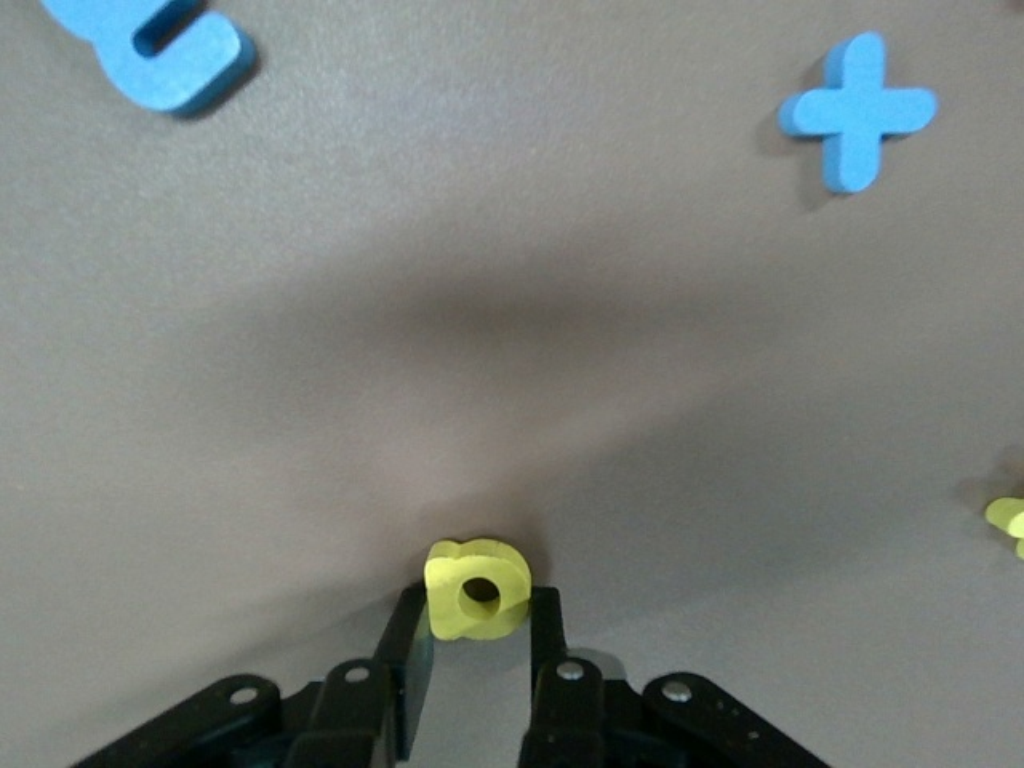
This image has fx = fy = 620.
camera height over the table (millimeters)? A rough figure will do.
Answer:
about 136 millimetres
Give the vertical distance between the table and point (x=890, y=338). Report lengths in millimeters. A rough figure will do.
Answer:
about 0 millimetres
